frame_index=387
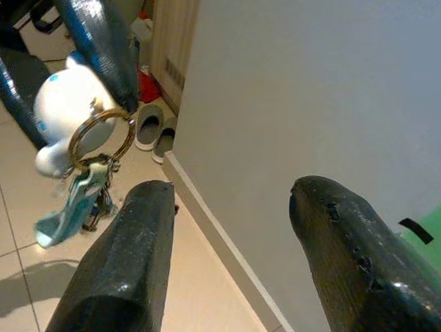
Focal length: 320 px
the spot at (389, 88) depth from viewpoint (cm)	44.1
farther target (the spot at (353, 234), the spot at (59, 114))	spot at (59, 114)
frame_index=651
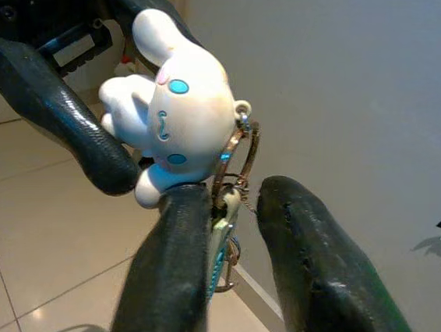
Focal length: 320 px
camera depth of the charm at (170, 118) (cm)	8.9
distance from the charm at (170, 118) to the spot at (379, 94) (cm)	44.9
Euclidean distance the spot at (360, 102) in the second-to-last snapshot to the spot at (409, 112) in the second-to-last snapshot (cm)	7.2
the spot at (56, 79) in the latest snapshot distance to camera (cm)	10.8
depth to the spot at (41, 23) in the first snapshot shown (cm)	13.8
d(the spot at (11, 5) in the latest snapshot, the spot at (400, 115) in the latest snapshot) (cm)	46.7
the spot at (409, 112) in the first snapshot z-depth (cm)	42.8
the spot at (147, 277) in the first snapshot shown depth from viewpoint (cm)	6.0
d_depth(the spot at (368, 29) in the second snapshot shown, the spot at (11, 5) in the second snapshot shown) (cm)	32.6
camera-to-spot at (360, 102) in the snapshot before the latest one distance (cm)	48.1
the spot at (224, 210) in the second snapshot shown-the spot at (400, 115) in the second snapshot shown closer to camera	spot at (224, 210) in the second snapshot shown
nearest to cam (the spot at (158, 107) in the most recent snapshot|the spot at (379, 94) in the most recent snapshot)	spot at (158, 107) in the most recent snapshot
